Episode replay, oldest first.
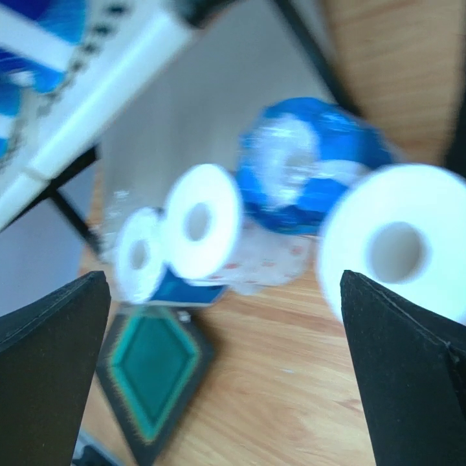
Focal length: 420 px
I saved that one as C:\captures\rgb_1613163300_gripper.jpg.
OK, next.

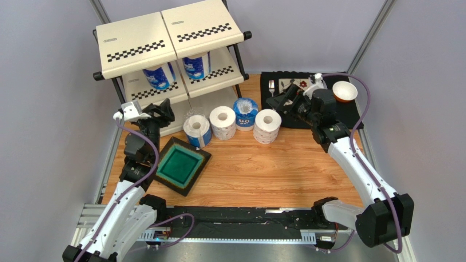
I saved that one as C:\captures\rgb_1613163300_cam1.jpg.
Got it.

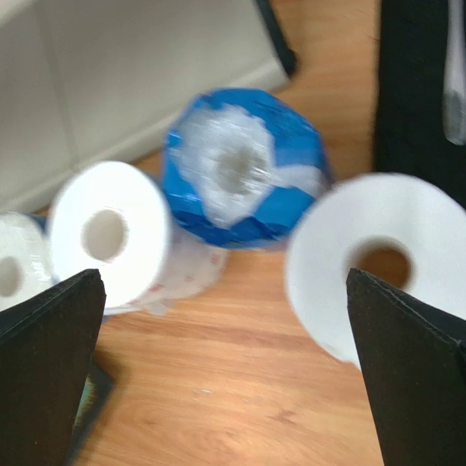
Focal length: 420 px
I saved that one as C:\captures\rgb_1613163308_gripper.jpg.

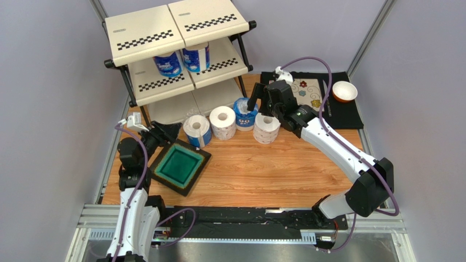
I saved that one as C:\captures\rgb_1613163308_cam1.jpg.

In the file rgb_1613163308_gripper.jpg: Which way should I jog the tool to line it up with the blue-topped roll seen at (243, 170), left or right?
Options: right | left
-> right
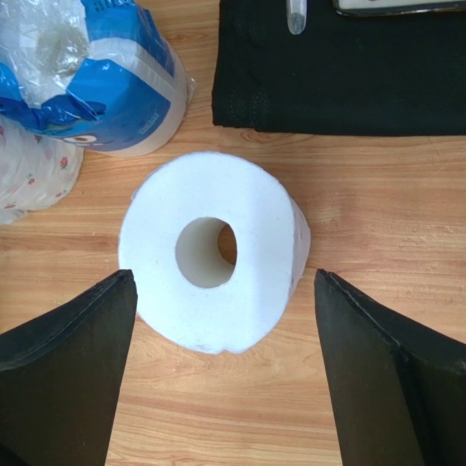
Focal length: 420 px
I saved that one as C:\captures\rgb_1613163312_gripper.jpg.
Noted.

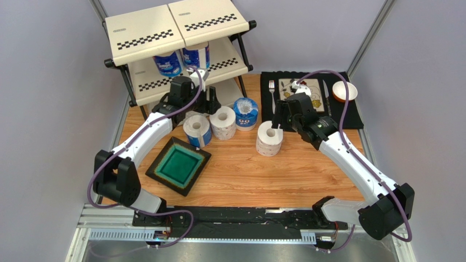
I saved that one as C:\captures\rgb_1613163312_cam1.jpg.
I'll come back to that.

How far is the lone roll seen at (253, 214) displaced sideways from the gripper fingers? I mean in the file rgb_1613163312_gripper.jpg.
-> right 1.6 centimetres
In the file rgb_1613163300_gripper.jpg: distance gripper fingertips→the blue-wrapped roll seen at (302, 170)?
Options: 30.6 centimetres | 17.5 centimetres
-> 17.5 centimetres
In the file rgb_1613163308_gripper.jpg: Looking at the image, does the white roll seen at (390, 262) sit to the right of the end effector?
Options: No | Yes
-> Yes
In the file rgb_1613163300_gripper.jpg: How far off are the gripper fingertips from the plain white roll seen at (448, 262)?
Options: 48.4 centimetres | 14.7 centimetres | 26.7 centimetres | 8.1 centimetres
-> 14.7 centimetres
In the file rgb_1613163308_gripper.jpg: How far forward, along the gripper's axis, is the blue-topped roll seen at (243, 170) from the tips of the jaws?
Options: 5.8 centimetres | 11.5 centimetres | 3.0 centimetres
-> 11.5 centimetres
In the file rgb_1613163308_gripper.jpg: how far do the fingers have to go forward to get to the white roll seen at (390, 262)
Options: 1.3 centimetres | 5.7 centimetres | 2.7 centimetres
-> 5.7 centimetres
